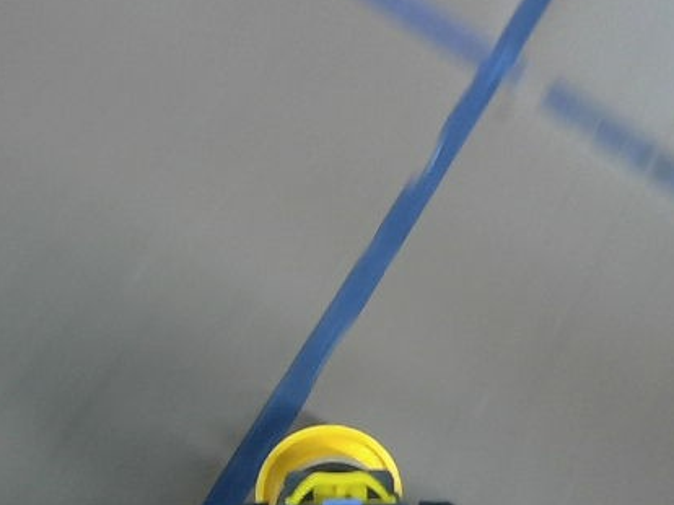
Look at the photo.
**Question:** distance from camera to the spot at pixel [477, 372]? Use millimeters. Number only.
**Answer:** 262

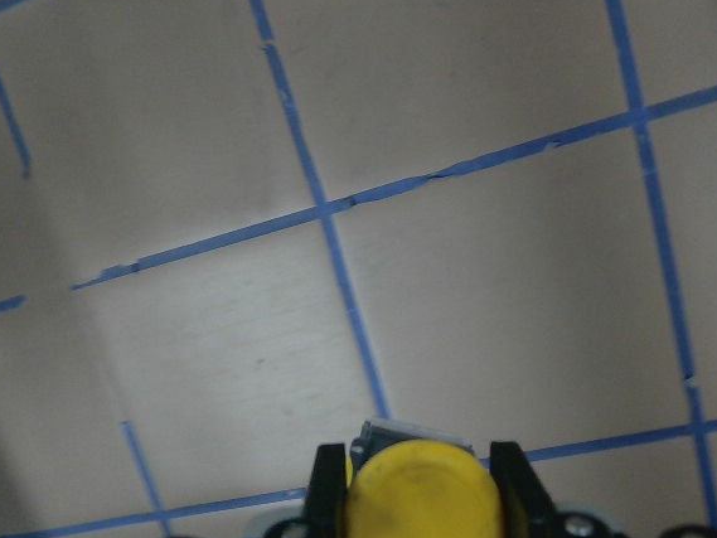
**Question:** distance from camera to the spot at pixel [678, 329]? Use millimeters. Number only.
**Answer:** 427

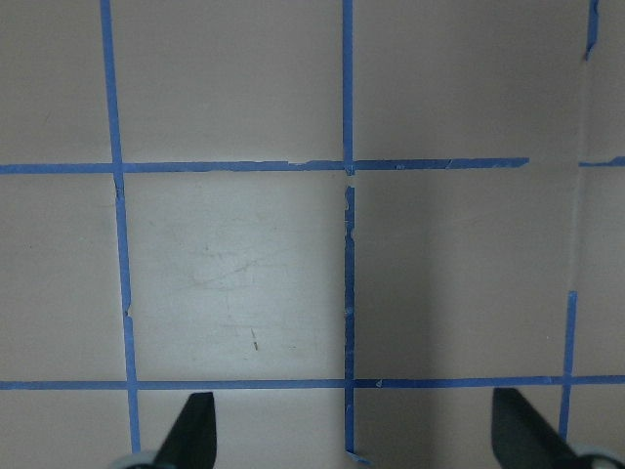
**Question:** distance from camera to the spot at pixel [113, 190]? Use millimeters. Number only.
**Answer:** 467

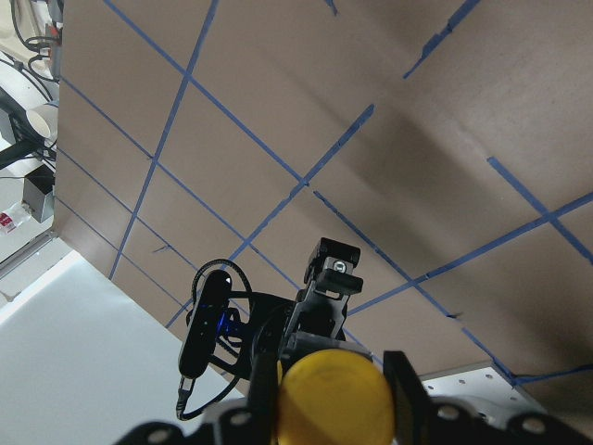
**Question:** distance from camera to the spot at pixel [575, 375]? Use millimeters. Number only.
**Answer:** 642

